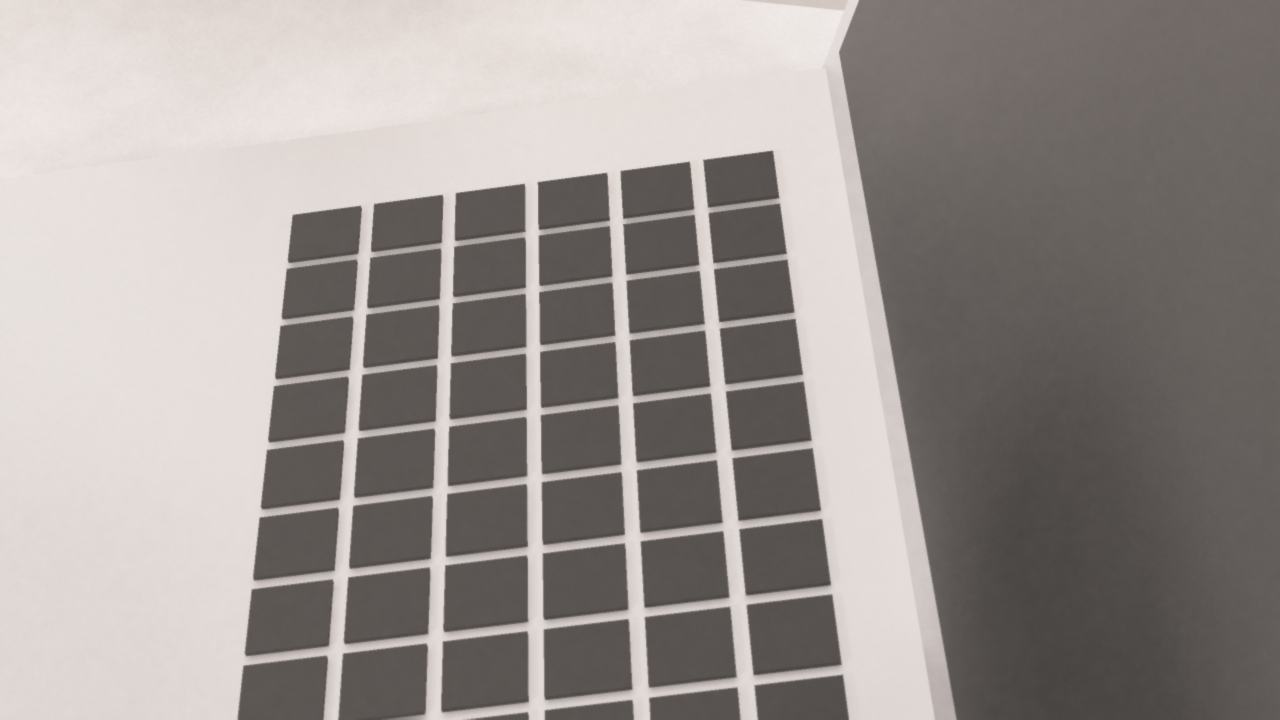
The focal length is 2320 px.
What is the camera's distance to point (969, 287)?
0.422 m

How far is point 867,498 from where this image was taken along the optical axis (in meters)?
0.444

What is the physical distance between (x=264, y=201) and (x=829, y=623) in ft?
0.618

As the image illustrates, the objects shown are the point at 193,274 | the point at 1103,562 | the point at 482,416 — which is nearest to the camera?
the point at 1103,562

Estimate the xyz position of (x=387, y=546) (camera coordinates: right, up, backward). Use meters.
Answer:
(-0.049, -0.036, -0.451)

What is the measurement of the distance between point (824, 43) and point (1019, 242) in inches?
7.22

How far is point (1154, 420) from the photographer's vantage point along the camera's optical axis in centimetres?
33.5

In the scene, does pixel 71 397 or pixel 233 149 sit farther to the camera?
pixel 233 149

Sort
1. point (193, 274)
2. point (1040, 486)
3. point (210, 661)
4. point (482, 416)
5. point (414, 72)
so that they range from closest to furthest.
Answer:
point (1040, 486)
point (210, 661)
point (482, 416)
point (193, 274)
point (414, 72)

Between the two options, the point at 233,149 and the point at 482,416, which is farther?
the point at 233,149

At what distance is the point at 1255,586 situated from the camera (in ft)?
0.975

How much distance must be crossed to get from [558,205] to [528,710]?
0.142 metres

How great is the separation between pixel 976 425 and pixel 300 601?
0.134m

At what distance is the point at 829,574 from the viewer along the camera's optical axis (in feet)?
1.413

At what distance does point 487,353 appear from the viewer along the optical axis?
489 mm

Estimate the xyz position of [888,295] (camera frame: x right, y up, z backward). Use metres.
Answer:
(0.050, 0.013, -0.468)

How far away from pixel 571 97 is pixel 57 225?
5.01 inches

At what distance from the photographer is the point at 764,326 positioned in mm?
482

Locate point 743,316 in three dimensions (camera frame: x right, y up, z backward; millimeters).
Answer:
(22, 9, -486)

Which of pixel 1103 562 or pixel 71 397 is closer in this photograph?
pixel 1103 562

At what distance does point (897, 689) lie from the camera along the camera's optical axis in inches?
16.16

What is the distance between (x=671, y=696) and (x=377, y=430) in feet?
0.320

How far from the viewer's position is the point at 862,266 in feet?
1.610
